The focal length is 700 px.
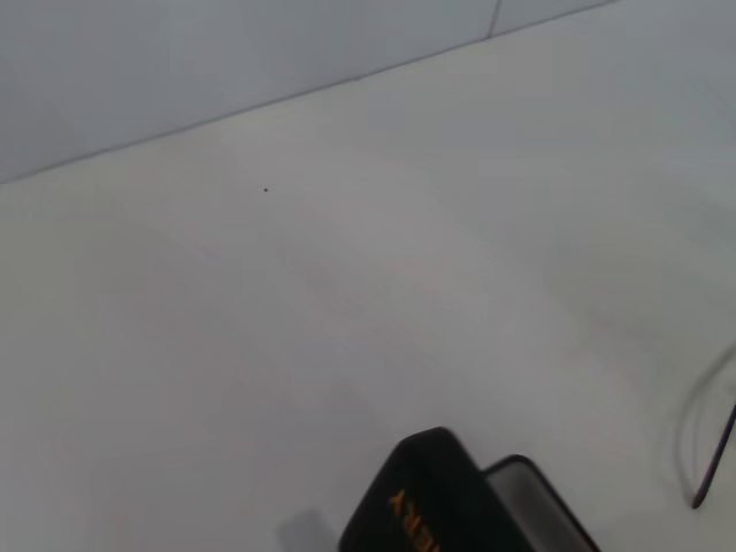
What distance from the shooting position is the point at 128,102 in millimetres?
378

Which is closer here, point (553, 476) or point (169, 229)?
point (553, 476)

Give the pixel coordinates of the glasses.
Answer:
(713, 461)

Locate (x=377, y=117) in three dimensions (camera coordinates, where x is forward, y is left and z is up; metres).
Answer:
(0.462, -0.012, 0.106)

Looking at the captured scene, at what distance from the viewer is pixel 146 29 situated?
35.4 cm

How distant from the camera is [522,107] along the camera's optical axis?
1.634 feet

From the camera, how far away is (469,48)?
540mm

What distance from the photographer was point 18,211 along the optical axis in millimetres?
358

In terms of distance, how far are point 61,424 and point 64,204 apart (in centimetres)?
13.3

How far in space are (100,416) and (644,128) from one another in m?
0.409

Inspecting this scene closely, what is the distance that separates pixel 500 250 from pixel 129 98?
0.217m

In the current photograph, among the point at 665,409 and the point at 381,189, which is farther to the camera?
the point at 381,189

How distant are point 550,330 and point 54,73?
0.274m

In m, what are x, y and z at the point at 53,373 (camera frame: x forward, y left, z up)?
(0.297, 0.129, -0.040)

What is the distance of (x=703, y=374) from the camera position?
34.8cm

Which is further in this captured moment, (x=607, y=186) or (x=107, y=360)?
(x=607, y=186)

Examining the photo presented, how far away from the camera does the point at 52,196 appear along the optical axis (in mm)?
369

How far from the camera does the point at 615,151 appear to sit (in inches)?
18.68
